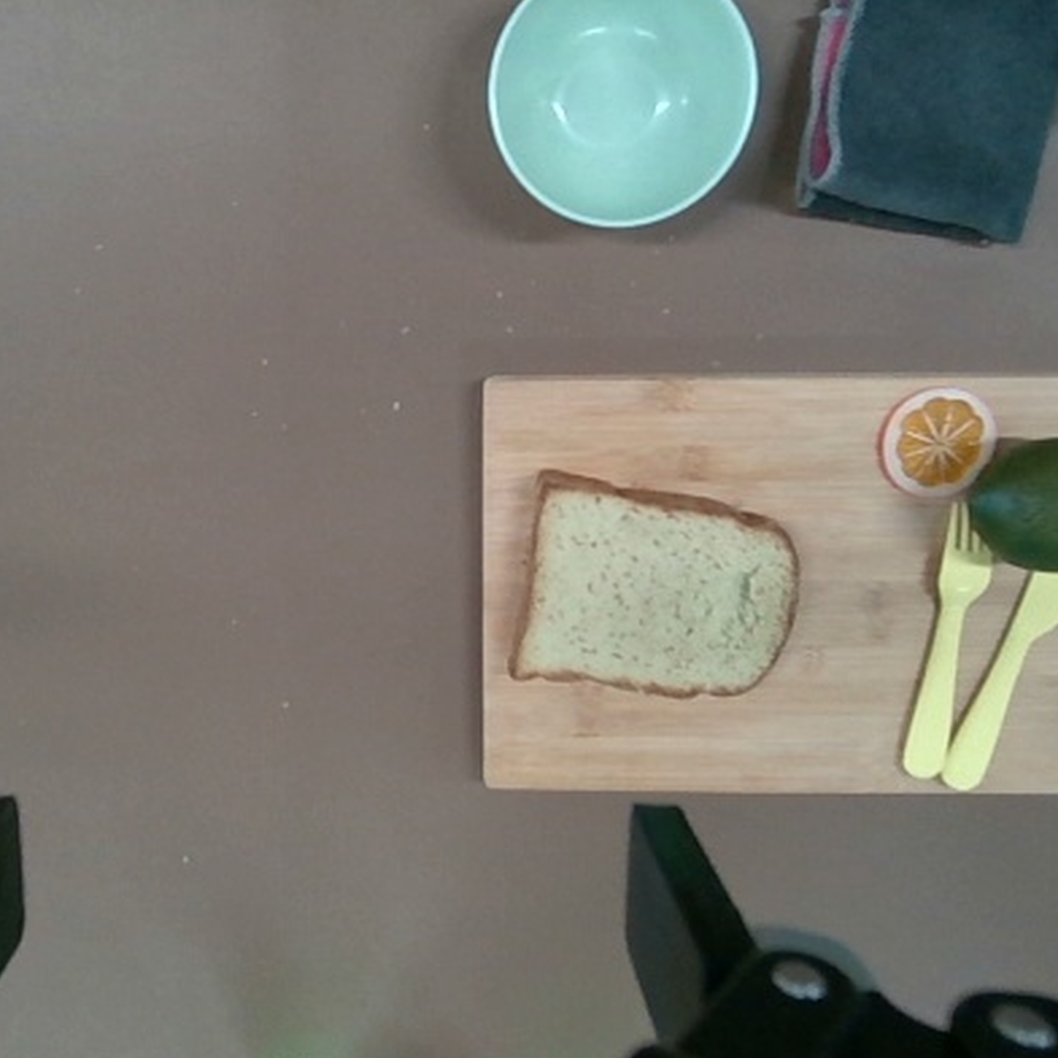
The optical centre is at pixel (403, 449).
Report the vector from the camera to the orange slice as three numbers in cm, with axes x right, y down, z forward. (27.4, -0.9, 52.9)
